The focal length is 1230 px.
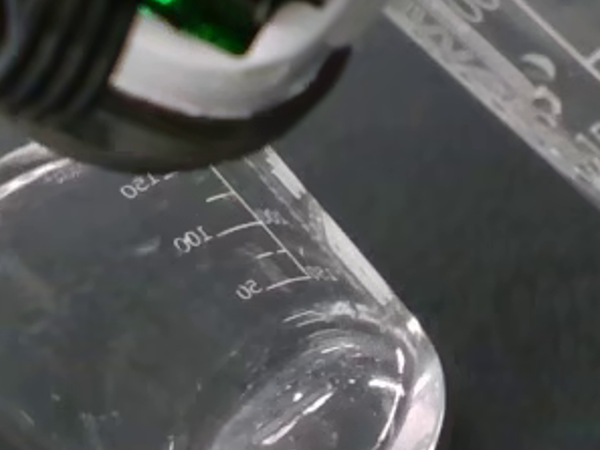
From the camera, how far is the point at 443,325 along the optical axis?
24.6 cm

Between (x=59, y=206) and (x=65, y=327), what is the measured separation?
0.078 feet

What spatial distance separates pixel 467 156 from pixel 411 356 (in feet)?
0.222

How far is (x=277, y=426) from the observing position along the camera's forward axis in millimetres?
235

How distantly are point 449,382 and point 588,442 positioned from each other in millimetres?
36

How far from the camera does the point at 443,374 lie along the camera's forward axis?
0.767ft

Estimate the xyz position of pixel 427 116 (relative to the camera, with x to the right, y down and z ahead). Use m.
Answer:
(0.031, -0.027, 0.303)

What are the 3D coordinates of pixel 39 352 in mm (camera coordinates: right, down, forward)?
(-41, 20, 200)

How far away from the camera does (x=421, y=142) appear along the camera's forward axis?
296mm

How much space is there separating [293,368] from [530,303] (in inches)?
1.85

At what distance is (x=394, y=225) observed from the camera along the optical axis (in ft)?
0.914

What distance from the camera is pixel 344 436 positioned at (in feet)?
0.742

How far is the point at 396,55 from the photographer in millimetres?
332

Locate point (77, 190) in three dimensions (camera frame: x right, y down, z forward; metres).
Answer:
(-0.033, -0.005, 0.187)

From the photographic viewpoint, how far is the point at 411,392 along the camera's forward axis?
226 millimetres

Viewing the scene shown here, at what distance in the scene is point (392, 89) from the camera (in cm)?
32.1
